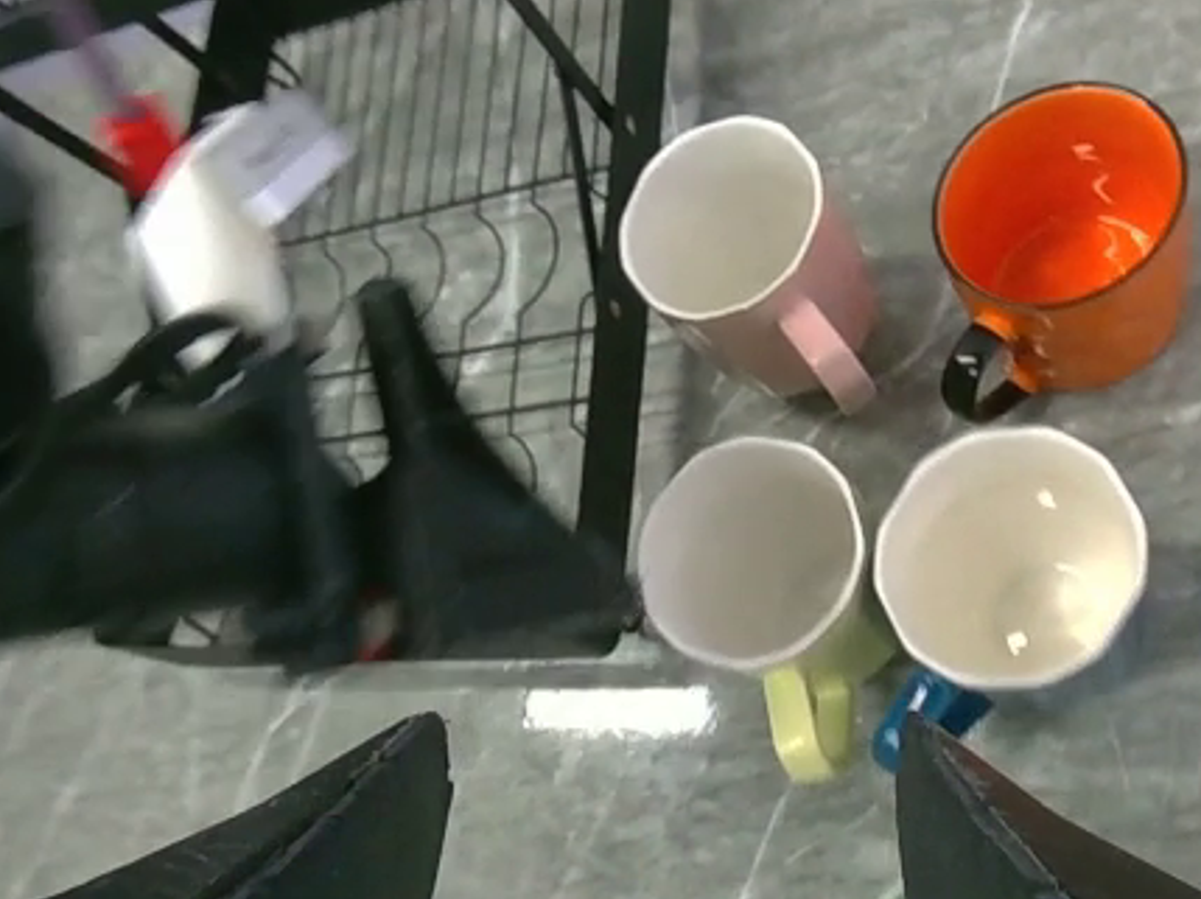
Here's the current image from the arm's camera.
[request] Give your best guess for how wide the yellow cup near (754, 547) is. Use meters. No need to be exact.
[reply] approximately 0.07 m
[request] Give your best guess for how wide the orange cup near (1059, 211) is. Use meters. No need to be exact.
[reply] approximately 0.08 m
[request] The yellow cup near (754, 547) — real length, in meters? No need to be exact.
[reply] approximately 0.10 m
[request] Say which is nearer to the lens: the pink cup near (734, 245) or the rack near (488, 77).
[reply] the pink cup
